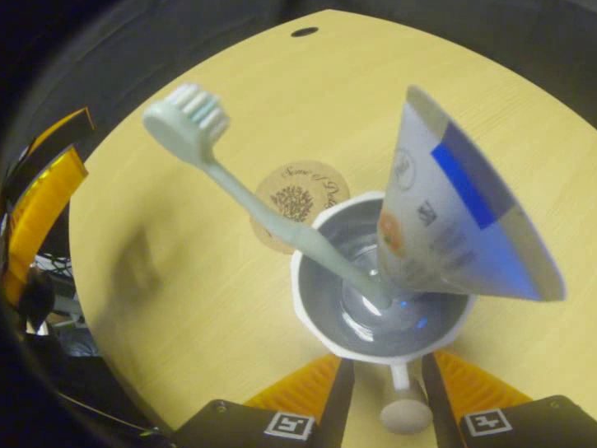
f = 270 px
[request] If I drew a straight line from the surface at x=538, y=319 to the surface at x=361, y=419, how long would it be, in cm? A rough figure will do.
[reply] 18
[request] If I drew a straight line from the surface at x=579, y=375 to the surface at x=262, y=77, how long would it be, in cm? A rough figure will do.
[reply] 58
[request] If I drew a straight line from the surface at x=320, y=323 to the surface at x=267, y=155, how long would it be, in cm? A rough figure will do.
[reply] 23
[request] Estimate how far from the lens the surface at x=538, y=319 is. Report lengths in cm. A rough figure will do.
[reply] 13
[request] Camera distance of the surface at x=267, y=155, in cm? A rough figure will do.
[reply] 29
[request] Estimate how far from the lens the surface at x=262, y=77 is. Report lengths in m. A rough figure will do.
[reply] 0.37
